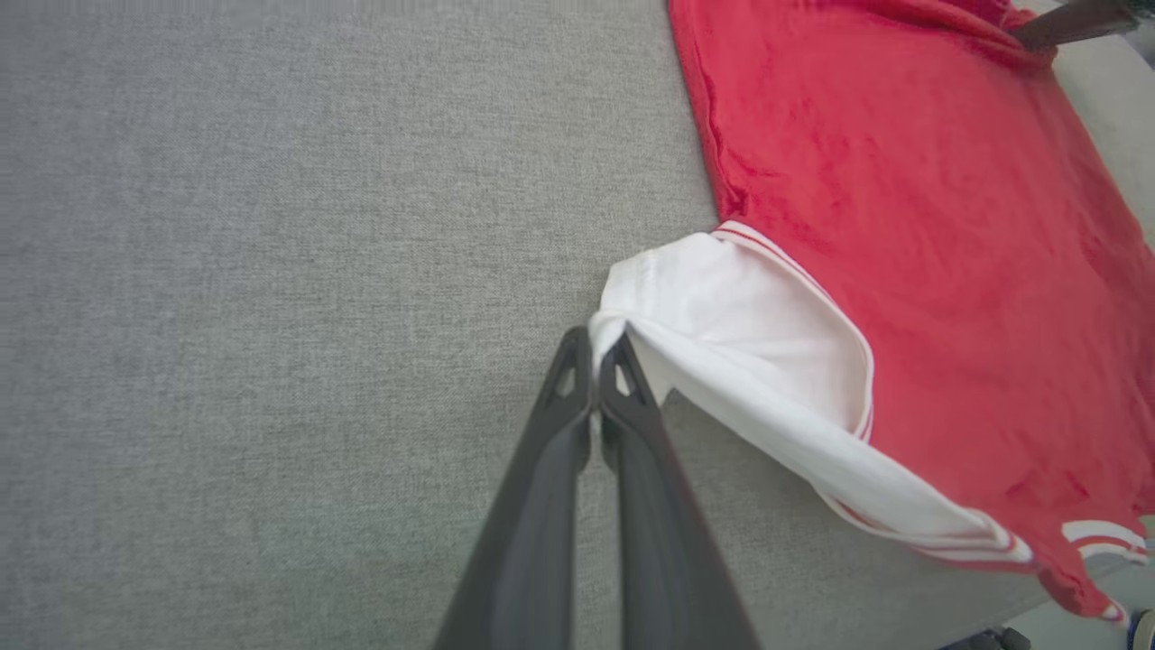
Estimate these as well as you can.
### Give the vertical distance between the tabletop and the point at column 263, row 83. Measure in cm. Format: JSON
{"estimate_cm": 0.0}

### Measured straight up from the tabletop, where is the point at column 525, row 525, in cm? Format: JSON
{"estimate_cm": 9.4}

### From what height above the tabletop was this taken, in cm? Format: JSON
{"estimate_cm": 15.9}

